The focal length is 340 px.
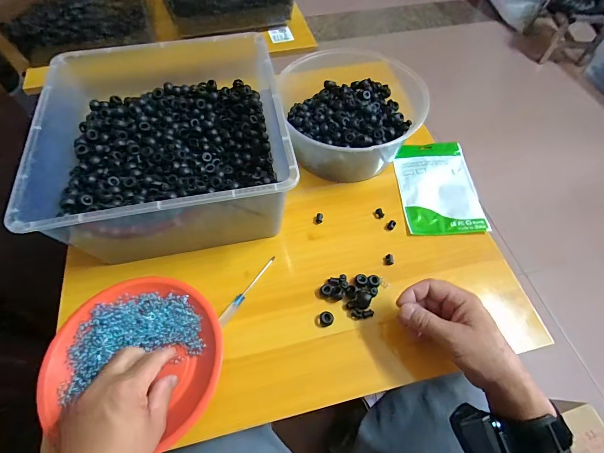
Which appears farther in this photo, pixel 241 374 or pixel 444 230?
pixel 444 230

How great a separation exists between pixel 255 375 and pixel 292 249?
168 millimetres

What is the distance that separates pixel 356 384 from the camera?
0.40 m

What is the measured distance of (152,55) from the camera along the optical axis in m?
0.50

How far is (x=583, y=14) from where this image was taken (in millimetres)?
1189

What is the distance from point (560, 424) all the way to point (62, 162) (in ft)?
2.00

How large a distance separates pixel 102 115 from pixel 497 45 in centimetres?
160.2

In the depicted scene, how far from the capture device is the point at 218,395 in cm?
36.7

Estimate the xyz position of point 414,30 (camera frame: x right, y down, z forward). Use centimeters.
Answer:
(53.6, -93.0, 159.0)

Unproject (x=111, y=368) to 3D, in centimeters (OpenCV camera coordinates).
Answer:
(-18.4, 13.7, 32.4)

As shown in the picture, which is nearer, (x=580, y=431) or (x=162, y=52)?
(x=162, y=52)

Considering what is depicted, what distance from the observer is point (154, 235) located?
413mm

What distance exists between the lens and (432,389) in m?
0.51

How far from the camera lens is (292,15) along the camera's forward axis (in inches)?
29.00

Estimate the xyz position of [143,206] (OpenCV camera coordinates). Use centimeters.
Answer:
(-16.4, -2.1, 34.7)

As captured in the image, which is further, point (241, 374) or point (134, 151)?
point (134, 151)

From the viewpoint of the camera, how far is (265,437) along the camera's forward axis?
0.42 metres

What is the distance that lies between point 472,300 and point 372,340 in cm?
12.8

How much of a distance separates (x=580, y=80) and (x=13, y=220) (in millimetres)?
1748

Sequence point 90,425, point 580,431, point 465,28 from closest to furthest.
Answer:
1. point 90,425
2. point 580,431
3. point 465,28

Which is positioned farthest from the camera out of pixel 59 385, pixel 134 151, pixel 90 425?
pixel 134 151

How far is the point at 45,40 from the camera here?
0.63 m

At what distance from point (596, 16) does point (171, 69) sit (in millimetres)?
1469
